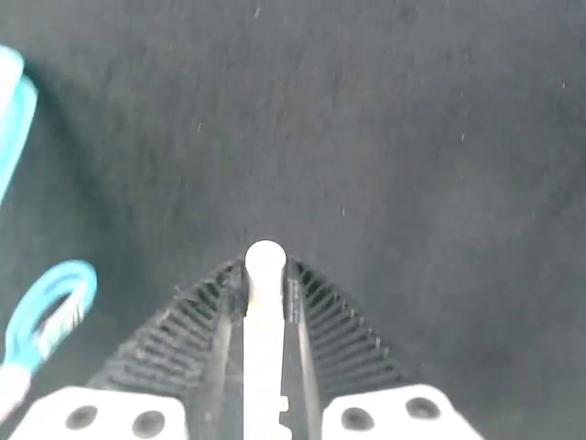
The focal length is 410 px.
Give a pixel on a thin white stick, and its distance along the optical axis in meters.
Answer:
(264, 302), 0.132 meters

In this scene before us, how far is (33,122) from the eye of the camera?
0.719ft

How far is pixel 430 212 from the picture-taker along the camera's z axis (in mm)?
228

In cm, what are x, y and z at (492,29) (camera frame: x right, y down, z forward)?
(9.4, -9.4, 20.4)

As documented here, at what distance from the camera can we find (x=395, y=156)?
22.1cm

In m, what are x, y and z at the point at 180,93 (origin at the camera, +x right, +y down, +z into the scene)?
(-0.062, -0.065, 0.214)

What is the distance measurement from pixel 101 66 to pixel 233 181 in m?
0.088

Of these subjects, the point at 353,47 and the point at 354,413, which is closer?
the point at 354,413

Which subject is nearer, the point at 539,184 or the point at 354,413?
the point at 354,413

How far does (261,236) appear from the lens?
0.234m

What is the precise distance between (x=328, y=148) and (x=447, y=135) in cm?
6.3

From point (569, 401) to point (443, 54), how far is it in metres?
0.225

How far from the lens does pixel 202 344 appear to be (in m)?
0.096

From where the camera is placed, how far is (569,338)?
247mm

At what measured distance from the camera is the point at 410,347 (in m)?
0.250

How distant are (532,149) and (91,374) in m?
0.290

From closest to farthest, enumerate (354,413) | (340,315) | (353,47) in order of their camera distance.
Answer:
(354,413) → (340,315) → (353,47)

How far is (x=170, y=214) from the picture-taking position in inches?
9.12
